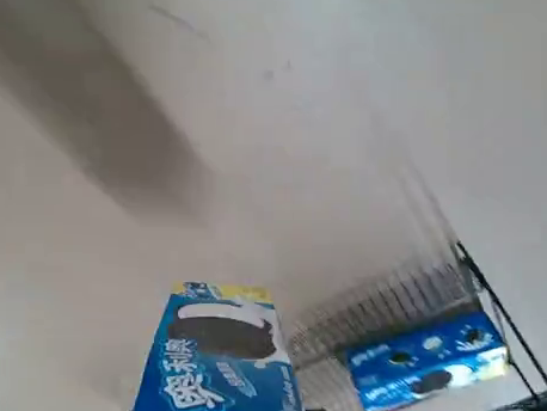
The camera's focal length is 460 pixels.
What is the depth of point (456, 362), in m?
0.515
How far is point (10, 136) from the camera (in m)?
0.339
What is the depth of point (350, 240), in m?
0.455
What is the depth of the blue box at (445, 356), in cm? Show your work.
Physical size ≈ 16.9 cm
Edges: (355, 384), (501, 339)
Apparent size = √((501 − 355)² + (384 − 339)²) = 153 px
Depth = focal length × physical size / apparent size = 460 × 16.9 / 153 = 50.8 cm
